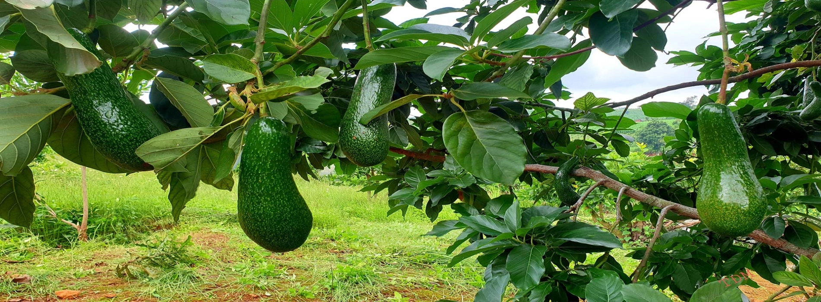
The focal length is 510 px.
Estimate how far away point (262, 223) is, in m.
0.65
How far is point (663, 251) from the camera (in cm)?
112.9
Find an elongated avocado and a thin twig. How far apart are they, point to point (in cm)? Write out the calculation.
Elongated avocado: pixel (107, 111), depth ≈ 61.5 cm
Thin twig: pixel (652, 241), depth ≈ 82.1 cm
Gap in the image plane ≈ 78.0 cm
Depth gap = 82.1 - 61.5 = 20.6 cm
Total distance = sqrt(gap in the image plane^2 + depth gap^2) = sqrt(78.0^2 + 20.6^2) = 80.7 cm
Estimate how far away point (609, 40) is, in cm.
81.4
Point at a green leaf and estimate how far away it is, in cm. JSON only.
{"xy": [398, 55], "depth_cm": 67.9}
